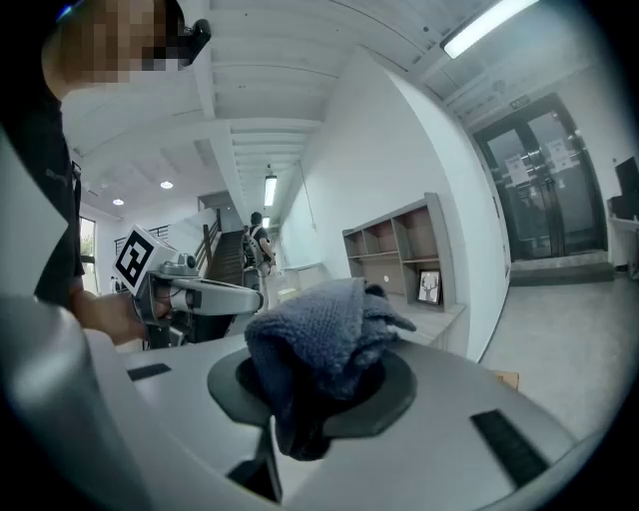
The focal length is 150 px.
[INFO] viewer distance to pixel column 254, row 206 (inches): 153
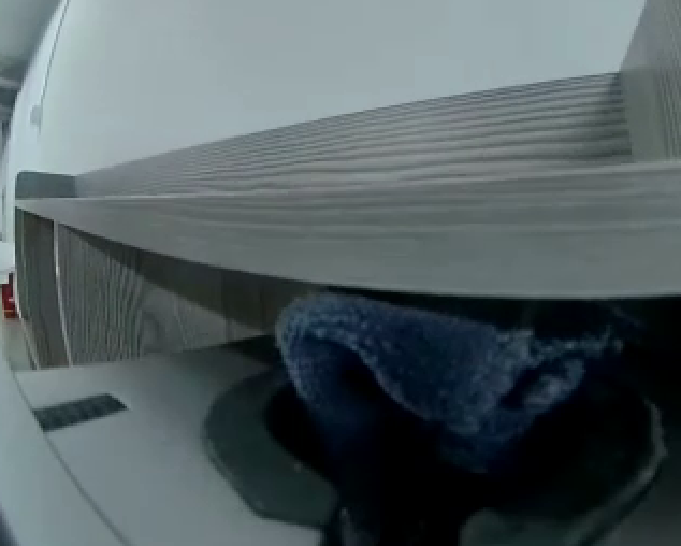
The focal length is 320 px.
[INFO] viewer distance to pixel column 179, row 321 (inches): 9
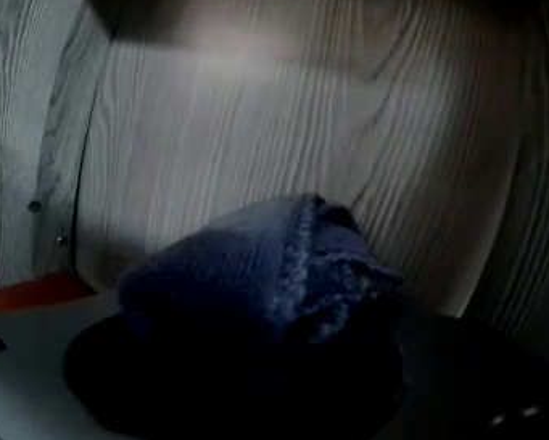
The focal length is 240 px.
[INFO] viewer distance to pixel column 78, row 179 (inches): 6
